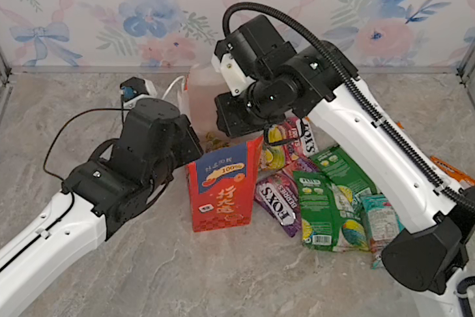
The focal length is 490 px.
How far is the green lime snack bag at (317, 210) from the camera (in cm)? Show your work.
Physical span ≈ 16.3 cm
Edges: (313, 170), (321, 251)
Span in the image = √((321 − 313)² + (251 − 170)²) = 81 px
Depth = focal length × physical span / span in the image = 490 × 16.3 / 81 = 98.6 cm
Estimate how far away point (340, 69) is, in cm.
56.1
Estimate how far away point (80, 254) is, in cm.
52.7
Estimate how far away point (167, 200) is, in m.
1.002
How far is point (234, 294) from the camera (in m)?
0.875
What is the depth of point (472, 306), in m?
0.869
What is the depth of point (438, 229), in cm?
50.2
